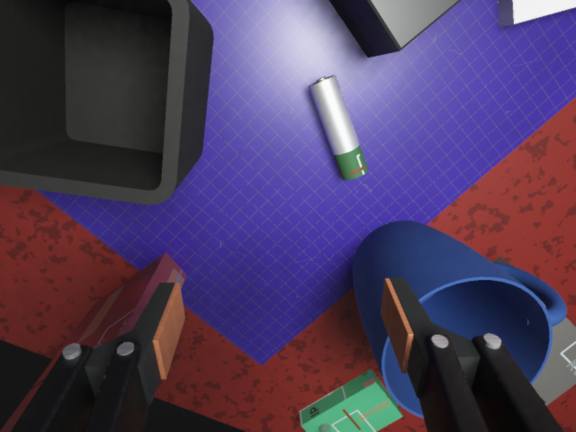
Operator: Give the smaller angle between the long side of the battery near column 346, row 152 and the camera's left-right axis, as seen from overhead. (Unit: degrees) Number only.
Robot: 68
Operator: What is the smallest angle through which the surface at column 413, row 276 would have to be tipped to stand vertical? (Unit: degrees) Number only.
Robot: 1
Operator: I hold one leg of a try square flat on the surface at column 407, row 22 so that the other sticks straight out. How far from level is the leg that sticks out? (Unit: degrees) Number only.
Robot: 90
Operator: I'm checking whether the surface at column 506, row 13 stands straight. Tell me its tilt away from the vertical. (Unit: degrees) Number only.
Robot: 0
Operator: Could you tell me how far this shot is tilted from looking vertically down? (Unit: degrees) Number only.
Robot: 20
